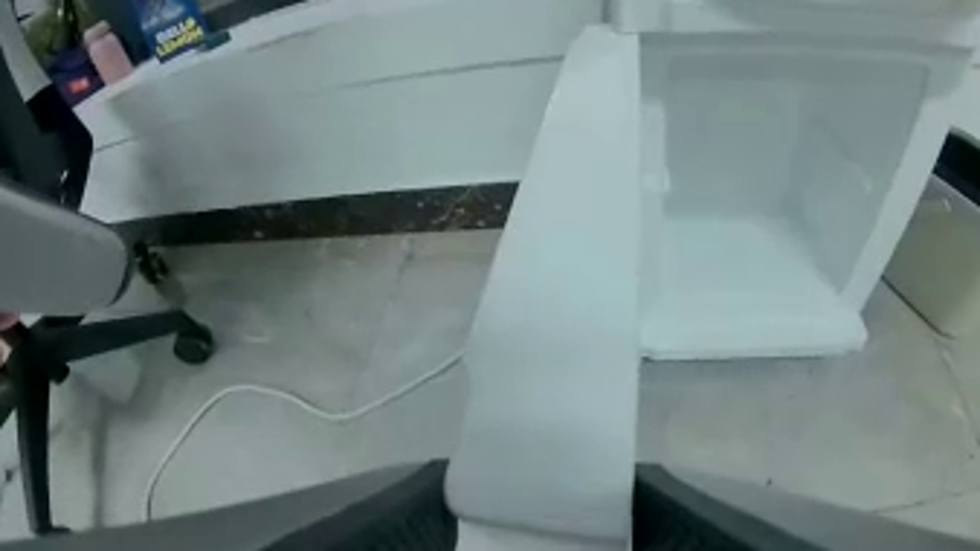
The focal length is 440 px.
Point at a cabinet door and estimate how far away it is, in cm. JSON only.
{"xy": [563, 276], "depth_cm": 12.6}
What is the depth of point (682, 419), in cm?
47.4
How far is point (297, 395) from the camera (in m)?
0.572
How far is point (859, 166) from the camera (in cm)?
39.7
